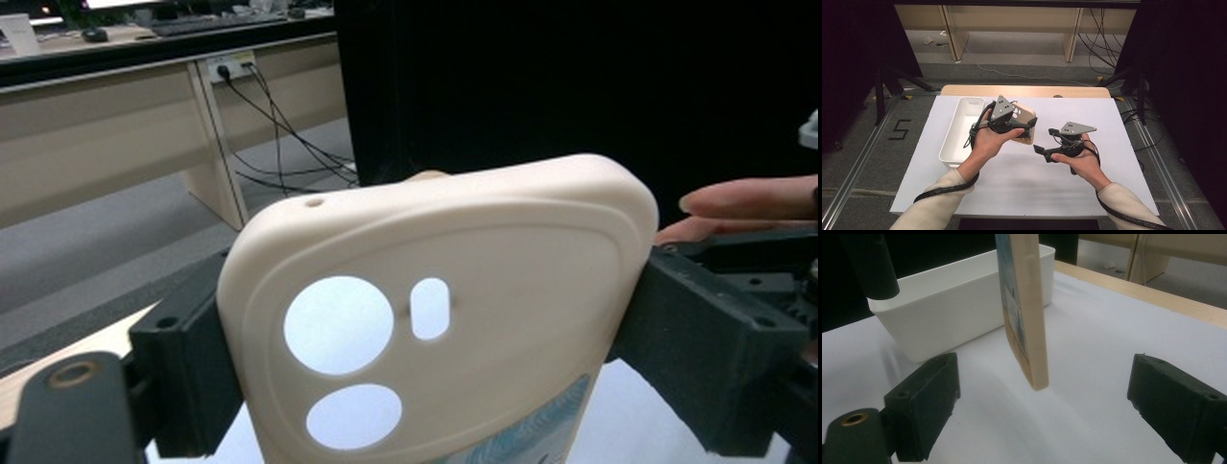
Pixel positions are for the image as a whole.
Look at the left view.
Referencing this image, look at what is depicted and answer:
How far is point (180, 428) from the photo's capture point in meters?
0.064

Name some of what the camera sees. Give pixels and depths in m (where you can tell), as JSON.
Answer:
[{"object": "printed blue-and-white label", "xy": [525, 429], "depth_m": 0.092}, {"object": "case", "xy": [454, 320]}]

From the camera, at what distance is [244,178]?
209.1cm

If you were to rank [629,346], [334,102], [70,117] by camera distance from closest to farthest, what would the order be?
[629,346] → [70,117] → [334,102]

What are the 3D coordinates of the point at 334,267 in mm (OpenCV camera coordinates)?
(-11, 6, 66)

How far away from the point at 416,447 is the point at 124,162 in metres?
1.605

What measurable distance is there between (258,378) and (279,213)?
0.097ft

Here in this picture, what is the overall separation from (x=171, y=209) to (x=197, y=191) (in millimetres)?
141

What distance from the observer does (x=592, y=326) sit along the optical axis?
0.085 metres

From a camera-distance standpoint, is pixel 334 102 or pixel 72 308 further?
pixel 334 102

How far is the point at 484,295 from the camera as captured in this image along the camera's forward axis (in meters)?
0.075

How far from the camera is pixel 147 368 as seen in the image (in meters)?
0.063

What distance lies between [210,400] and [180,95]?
160.0cm

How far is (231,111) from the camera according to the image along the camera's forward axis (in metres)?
1.537

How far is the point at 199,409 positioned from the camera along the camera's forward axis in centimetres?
6.4

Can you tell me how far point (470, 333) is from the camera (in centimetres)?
7.8

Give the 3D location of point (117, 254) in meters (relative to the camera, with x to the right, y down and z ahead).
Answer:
(-1.146, 0.085, 1.634)

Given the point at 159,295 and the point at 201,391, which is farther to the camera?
the point at 159,295
